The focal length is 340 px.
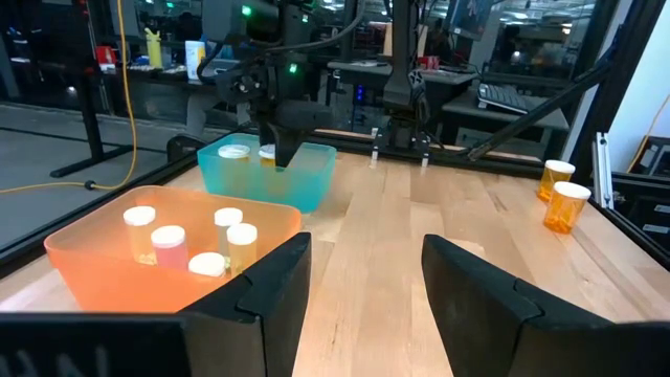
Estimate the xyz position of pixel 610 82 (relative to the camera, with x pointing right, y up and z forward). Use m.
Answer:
(0.505, 0.203, 0.620)

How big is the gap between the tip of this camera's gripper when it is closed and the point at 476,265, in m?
0.037

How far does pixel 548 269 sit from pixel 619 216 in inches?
10.70

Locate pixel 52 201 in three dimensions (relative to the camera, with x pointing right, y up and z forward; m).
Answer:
(-1.878, -0.062, 2.207)

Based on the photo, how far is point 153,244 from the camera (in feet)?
0.941

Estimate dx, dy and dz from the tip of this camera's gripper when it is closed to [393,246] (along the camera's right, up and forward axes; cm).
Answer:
(5.9, -4.9, 31.5)

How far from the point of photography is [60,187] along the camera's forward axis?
2386 millimetres

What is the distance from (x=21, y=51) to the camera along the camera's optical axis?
2.104m

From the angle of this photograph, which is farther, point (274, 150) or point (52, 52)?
point (52, 52)

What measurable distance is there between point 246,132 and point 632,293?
730 millimetres

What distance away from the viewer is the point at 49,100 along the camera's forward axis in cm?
364.2

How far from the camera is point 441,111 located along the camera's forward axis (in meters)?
1.091

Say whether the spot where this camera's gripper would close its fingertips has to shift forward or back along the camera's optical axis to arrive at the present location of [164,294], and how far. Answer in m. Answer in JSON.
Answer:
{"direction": "forward", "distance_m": 0.150}

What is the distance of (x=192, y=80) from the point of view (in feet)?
6.926

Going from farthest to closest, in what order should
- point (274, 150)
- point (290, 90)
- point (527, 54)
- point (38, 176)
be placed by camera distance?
point (527, 54), point (38, 176), point (274, 150), point (290, 90)

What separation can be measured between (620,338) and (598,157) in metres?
0.764

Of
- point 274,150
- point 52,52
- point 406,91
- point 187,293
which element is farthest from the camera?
point 52,52

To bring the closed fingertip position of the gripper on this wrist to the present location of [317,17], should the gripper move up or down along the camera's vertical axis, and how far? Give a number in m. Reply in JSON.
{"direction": "up", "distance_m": 0.242}

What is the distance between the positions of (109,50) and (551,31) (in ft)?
12.176

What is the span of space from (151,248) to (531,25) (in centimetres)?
384.7

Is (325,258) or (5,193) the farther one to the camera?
(5,193)

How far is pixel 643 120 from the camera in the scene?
3.095 m

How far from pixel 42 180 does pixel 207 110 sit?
51.27 inches

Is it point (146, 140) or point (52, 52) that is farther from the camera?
point (146, 140)

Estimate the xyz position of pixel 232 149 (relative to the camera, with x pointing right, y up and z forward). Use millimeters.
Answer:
(-152, 62, 490)

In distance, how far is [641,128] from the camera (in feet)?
10.225

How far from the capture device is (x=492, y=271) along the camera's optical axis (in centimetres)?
7.7
